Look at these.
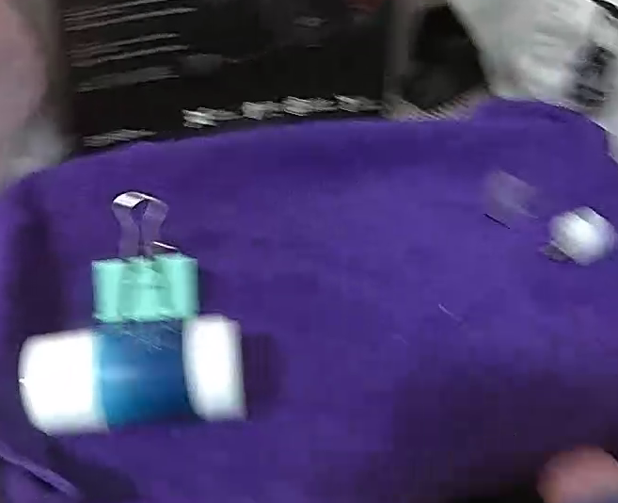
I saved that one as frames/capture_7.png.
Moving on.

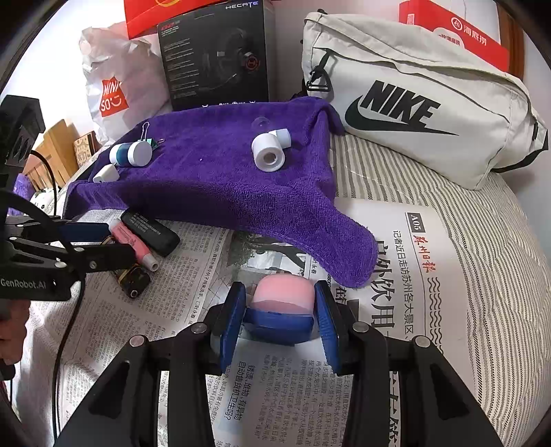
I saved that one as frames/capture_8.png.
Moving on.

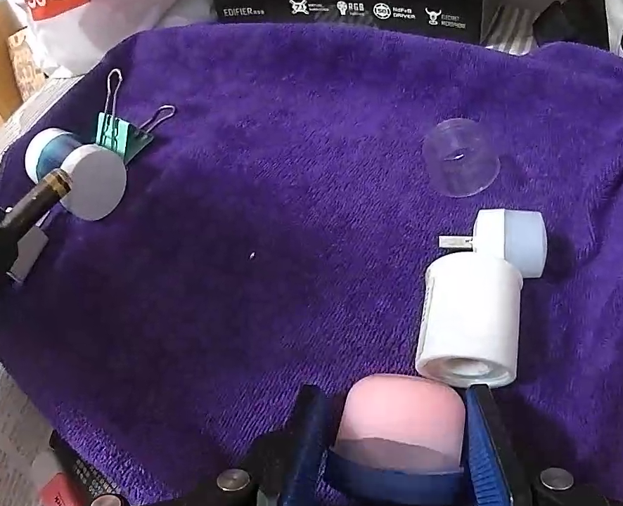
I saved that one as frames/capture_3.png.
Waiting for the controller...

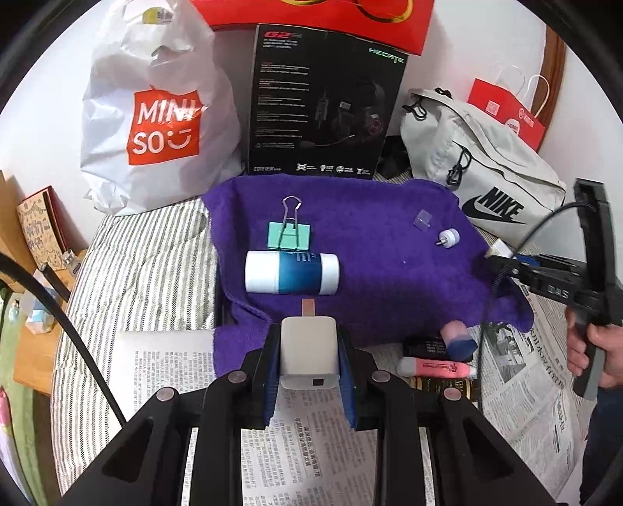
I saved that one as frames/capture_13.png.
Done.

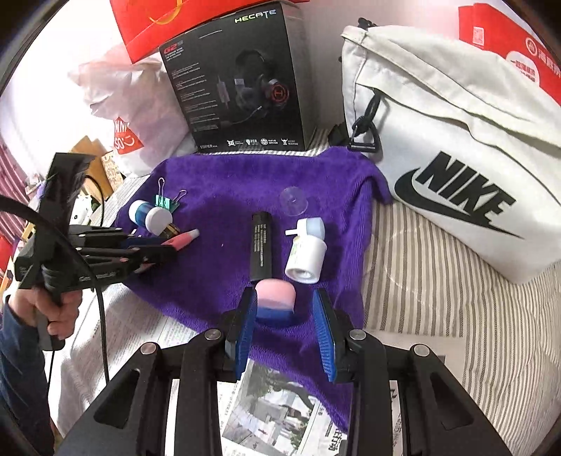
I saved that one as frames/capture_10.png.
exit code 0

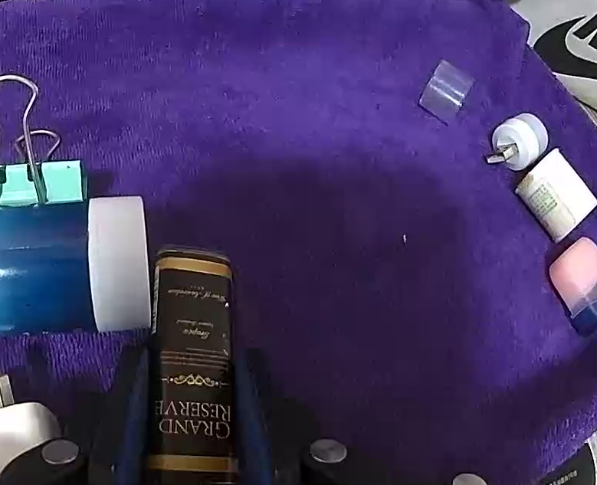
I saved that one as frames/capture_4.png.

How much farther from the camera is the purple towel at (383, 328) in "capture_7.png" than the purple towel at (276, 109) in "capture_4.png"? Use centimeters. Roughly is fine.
5 centimetres.
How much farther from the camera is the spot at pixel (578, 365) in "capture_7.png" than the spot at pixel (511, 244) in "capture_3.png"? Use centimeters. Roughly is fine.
11 centimetres.
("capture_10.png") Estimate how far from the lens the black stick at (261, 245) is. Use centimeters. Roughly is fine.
Approx. 20 centimetres.
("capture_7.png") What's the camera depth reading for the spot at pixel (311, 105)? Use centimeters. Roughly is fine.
Approx. 38 centimetres.
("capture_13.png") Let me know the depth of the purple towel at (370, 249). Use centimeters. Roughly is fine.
Approx. 26 centimetres.
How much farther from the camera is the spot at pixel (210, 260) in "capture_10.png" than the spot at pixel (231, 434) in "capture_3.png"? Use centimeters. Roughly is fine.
9 centimetres.
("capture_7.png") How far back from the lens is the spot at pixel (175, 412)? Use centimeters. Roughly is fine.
Approx. 19 centimetres.
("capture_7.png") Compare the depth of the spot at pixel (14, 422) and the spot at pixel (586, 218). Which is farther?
The spot at pixel (586, 218).
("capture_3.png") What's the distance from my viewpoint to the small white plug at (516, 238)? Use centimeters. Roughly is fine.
Approx. 12 centimetres.
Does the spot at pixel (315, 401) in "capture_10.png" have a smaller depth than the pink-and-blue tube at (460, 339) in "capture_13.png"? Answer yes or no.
Yes.
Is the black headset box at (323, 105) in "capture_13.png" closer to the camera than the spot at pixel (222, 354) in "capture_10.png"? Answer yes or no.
No.
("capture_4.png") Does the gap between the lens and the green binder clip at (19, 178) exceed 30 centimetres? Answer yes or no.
No.
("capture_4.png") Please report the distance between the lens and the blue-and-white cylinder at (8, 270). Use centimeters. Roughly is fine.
Approx. 9 centimetres.
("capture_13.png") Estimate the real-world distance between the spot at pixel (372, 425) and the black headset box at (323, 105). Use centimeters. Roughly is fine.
Approx. 34 centimetres.
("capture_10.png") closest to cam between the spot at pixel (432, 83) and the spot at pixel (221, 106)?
The spot at pixel (432, 83).
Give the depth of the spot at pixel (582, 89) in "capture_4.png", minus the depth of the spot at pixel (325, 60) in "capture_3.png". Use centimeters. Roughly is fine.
7 centimetres.
